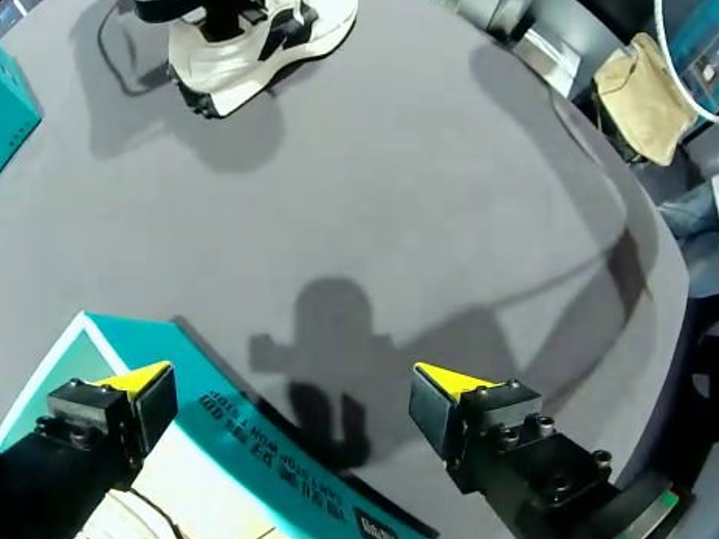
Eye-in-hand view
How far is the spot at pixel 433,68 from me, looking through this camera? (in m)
That's 0.375 metres.
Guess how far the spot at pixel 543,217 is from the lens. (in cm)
Maybe 35.5 centimetres.
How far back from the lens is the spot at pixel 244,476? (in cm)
Approximately 14.7 centimetres.
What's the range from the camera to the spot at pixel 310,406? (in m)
I'd estimate 0.280 metres.
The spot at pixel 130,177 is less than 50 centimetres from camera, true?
yes
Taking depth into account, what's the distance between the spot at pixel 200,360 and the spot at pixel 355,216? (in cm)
Best guess: 19.8 centimetres.
